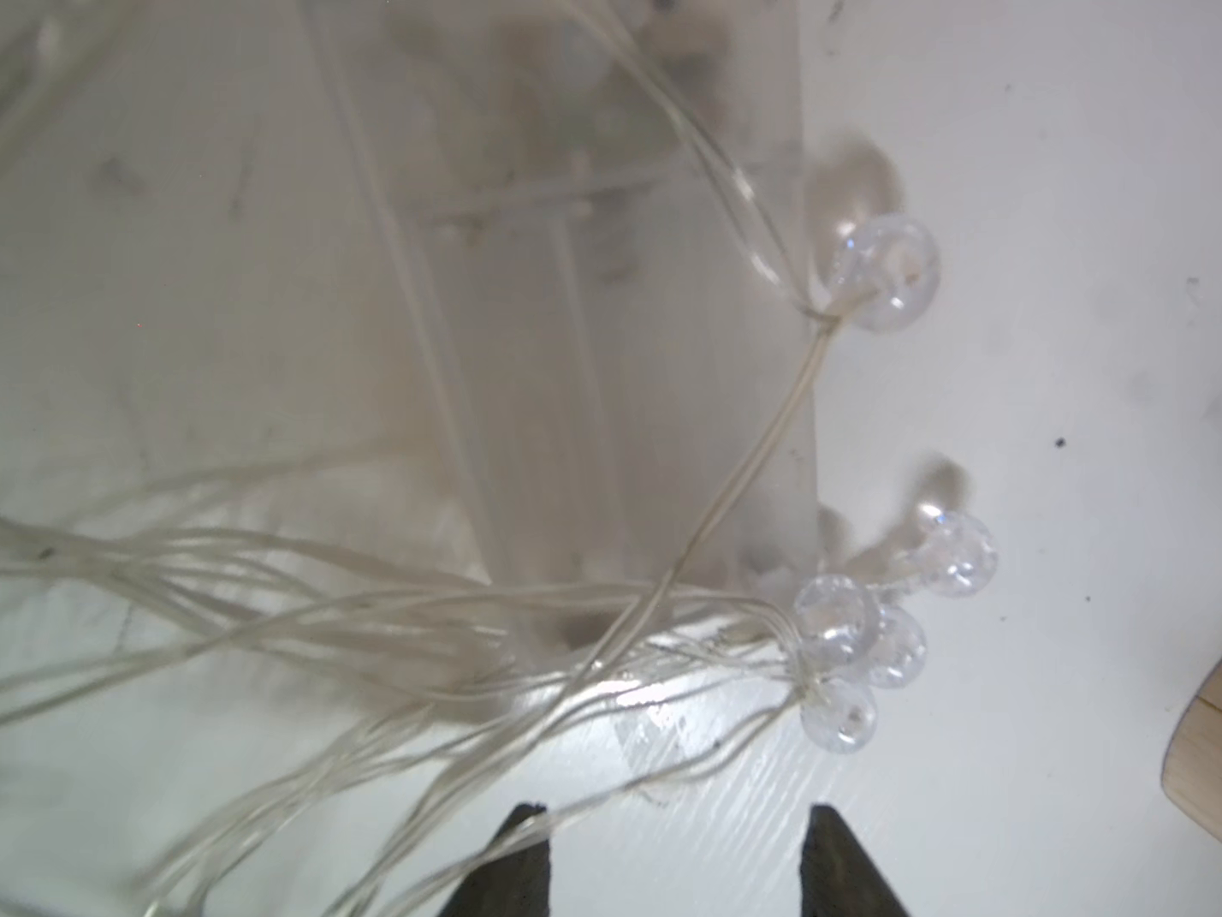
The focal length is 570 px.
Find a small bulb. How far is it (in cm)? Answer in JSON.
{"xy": [842, 715], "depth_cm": 13.8}
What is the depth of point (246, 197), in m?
0.067
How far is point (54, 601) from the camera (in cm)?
7.5
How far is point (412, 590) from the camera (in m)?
0.091
